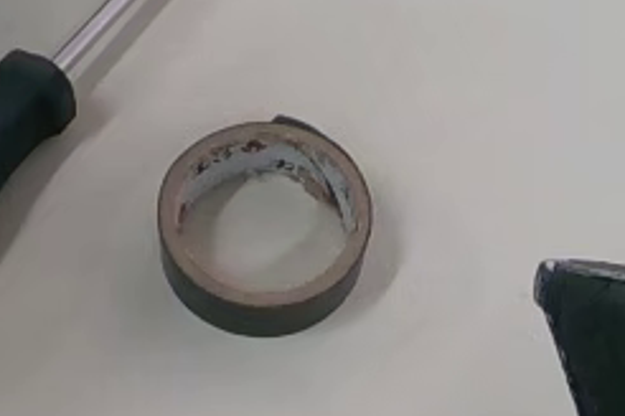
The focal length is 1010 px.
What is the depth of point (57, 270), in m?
0.239
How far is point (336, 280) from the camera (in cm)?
21.8
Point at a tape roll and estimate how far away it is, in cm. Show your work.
Pixel: (270, 148)
Opposite edges: (160, 246), (373, 210)
Span in the image = √((373 - 160)² + (246 - 210)²) = 216 px
True span ≈ 4.8 cm
Distance = focal length × true span / span in the image = 1010 × 4.8 / 216 = 22.4 cm
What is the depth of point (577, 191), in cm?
23.8
